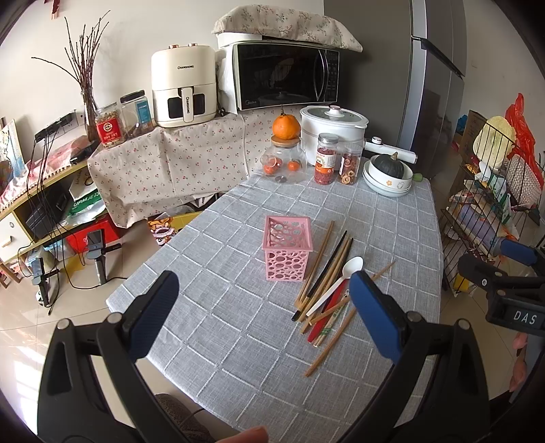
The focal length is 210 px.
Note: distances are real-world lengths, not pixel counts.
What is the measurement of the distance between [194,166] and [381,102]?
2.766ft

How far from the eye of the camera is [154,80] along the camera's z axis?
527mm

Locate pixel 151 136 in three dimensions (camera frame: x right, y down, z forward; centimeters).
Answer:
(-36.9, -26.0, 59.0)

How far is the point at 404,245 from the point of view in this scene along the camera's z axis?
41.7cm

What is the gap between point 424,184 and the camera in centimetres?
60.4

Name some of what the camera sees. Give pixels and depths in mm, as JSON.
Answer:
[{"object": "grey checked tablecloth", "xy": [238, 341], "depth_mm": 287}]

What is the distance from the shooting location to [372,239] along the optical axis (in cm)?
43.7

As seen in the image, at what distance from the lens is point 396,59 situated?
54.6cm

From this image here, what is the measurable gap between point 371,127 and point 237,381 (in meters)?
1.05

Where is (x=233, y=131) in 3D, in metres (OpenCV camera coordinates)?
(-0.107, -0.300, 0.707)

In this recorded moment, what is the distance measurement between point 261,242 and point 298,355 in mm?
246

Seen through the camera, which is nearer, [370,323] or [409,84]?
[370,323]

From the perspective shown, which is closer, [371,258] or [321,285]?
[321,285]

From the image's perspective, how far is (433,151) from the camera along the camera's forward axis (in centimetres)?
86.3

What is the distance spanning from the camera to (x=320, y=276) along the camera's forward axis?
0.37m

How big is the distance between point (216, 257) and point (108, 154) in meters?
0.52

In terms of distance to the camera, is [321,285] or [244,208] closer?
[321,285]

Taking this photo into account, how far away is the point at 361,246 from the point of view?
16.68 inches
